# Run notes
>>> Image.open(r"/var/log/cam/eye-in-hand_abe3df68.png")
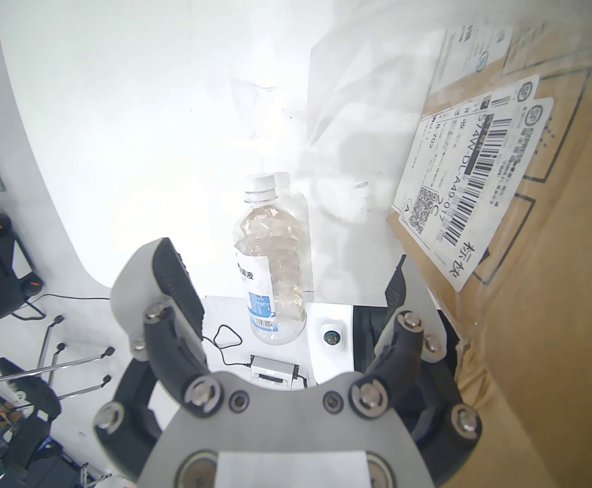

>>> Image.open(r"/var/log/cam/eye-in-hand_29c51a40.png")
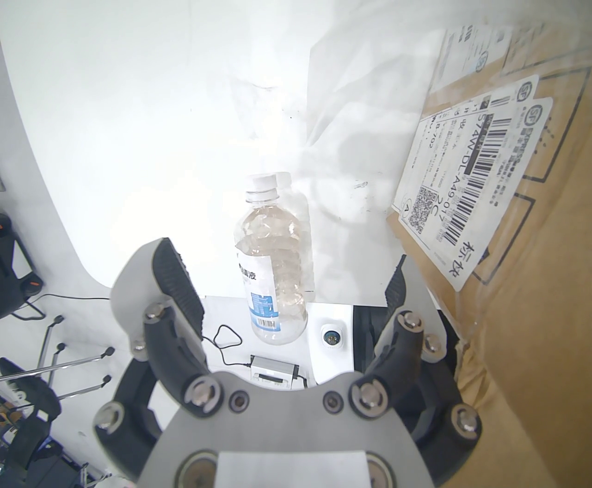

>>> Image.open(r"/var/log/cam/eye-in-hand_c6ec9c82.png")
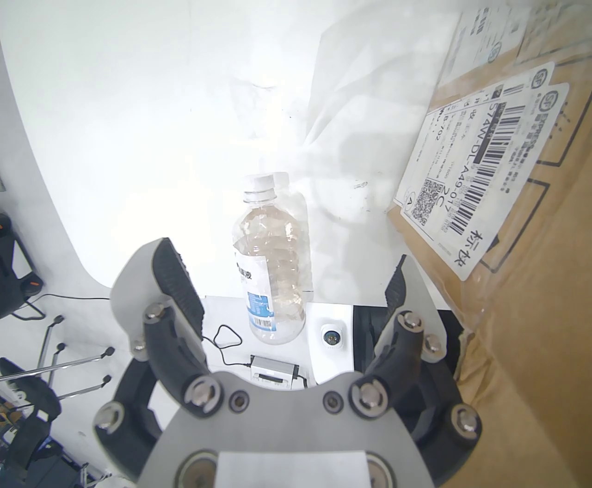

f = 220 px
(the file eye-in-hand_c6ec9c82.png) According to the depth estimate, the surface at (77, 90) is 23.1 cm from the camera.
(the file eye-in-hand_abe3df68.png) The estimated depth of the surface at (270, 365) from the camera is 120.8 cm.
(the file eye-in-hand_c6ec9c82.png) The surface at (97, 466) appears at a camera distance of 264.6 cm.
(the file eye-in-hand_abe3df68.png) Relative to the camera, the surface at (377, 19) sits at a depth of 16.1 cm.
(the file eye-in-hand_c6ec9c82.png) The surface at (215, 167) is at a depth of 24.0 cm.
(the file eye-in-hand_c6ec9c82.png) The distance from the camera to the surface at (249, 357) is 125.4 cm.
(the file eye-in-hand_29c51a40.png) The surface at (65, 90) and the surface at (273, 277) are 33.0 cm apart.
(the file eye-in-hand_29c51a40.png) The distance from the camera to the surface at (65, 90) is 23.4 cm.
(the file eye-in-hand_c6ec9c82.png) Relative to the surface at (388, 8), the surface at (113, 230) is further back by 15.0 cm.
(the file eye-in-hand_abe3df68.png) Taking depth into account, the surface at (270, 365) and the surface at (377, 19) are 135.1 cm apart.
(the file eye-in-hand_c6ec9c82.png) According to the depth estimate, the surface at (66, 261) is 123.2 cm from the camera.
